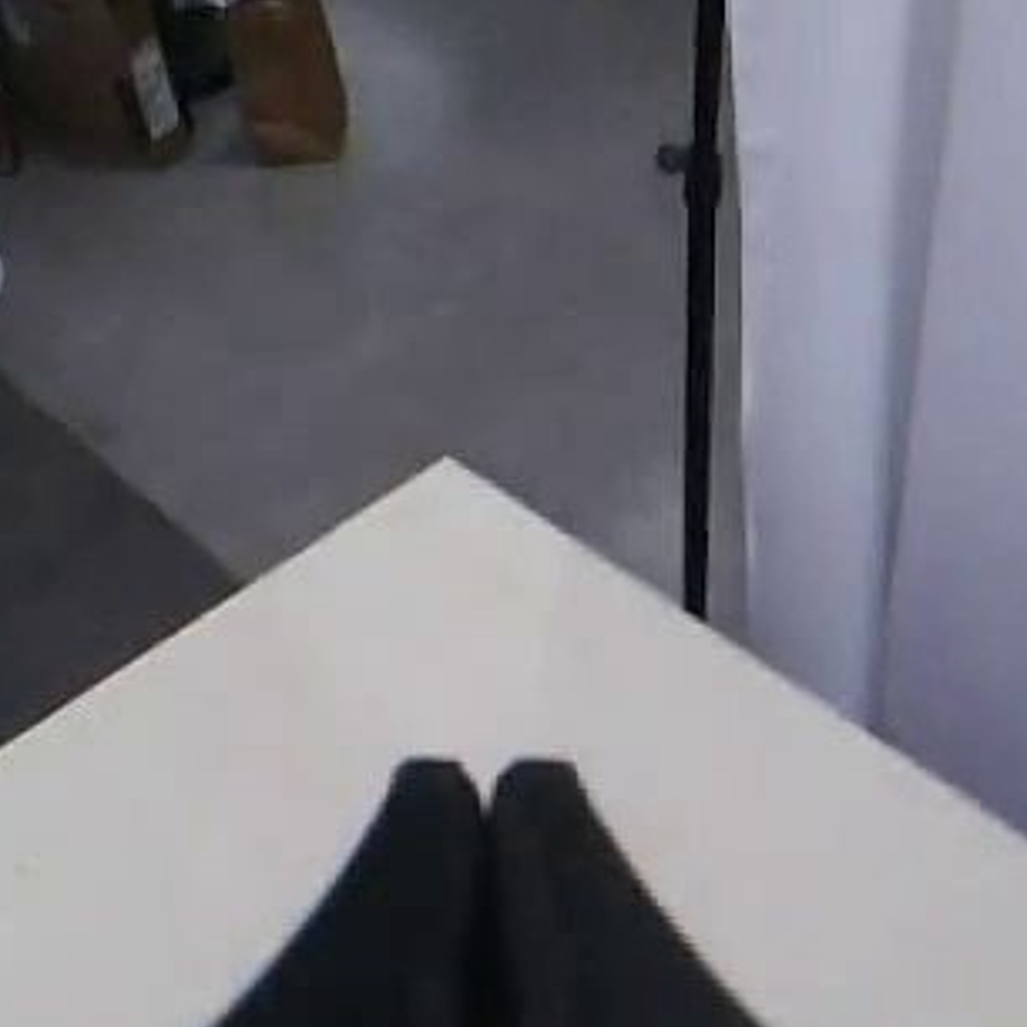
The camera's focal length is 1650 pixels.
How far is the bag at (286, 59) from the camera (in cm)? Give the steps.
Real size ≈ 15.4 cm
Opposite edges: (236, 71), (334, 48)
Size in pixels = √((334 − 236)² + (71 − 48)²) = 101 px
Depth = focal length × real size ÷ size in pixels = 1650 × 15.4 ÷ 101 = 251.6 cm
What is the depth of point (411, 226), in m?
2.423
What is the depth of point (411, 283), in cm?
231.6
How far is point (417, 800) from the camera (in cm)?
10.8
